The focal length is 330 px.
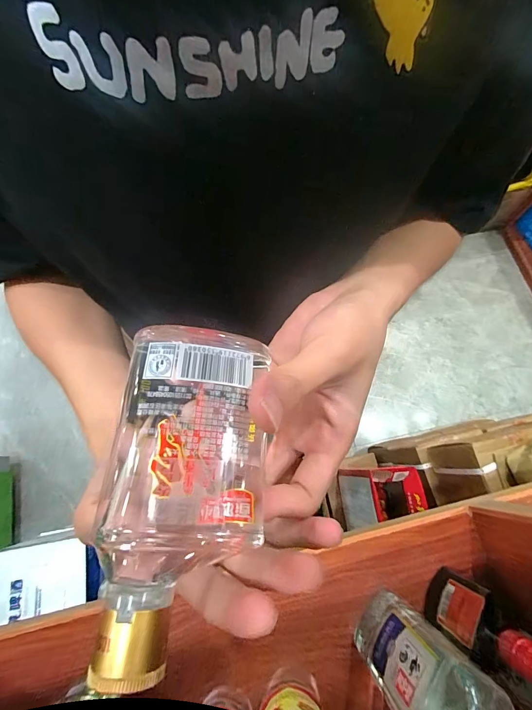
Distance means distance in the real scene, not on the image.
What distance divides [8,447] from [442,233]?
1.70 meters

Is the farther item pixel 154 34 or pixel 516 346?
pixel 516 346

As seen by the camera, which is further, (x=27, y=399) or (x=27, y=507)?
(x=27, y=399)

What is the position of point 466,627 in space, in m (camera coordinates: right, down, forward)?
(0.195, 0.264, 0.323)

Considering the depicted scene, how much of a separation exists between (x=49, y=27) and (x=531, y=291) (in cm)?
215.9

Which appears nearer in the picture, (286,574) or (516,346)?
(286,574)

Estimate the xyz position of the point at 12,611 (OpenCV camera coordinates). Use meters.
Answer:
(-0.503, 0.509, 0.660)

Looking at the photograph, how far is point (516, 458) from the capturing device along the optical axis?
2.465ft

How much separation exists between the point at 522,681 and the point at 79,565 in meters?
0.77

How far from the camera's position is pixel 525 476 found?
2.294 feet

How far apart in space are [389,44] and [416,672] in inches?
16.27

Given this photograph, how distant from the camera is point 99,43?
5.12 inches

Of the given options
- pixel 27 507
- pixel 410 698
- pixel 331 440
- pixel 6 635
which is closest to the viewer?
pixel 331 440

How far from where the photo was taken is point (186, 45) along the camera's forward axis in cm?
13.0

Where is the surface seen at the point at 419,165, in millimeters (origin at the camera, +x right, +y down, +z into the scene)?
(96, -119, 209)

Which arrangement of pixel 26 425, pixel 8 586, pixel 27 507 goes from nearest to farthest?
pixel 8 586
pixel 27 507
pixel 26 425

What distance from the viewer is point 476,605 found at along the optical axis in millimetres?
328

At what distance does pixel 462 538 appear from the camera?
41.8 centimetres

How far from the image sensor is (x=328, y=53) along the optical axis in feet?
0.46

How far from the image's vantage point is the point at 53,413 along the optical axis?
1.48 metres

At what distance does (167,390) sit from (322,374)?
0.240 ft

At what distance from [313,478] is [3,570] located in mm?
845

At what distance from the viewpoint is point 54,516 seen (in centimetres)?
126.3
